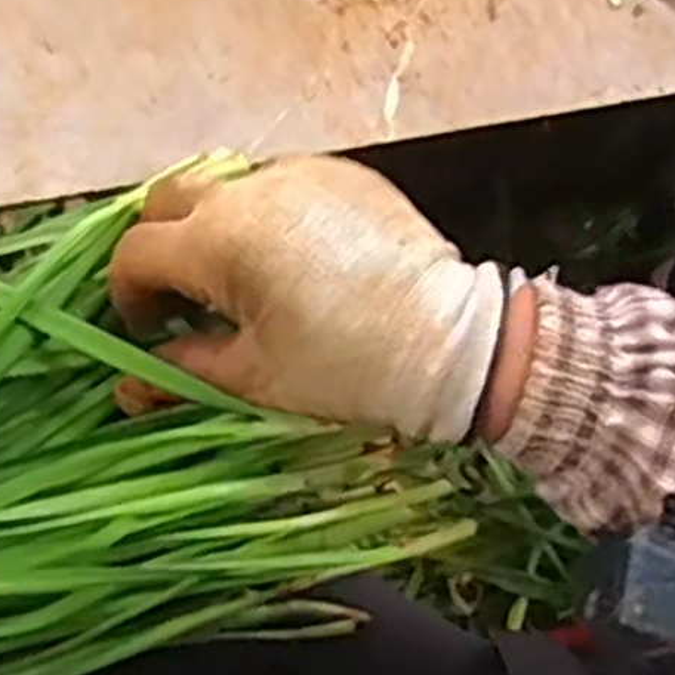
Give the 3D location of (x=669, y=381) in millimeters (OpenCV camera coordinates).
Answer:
(92, 11, 300)

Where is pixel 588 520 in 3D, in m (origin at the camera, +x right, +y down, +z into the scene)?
(0.073, 0.052, 0.320)

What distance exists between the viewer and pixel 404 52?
625 millimetres

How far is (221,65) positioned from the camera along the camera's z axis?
61.9 centimetres

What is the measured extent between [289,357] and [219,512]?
61 millimetres

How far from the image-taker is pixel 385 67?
2.046 ft

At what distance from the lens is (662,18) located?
2.102 ft

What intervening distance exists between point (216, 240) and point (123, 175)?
313 mm

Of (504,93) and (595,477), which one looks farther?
(504,93)

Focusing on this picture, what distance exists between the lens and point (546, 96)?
63.2 cm

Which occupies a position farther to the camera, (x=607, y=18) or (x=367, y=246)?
(x=607, y=18)

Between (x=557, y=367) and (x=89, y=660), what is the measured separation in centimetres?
18.4

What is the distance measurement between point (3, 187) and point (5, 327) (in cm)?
29.0

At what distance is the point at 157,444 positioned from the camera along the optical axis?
1.108 ft

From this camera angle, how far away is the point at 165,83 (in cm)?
61.4

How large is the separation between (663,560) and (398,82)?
0.39 m

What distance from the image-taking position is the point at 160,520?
33.4 centimetres

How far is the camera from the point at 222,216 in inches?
12.42

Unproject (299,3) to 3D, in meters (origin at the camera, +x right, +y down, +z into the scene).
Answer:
(-0.023, -0.210, 0.628)

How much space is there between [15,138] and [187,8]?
0.442ft
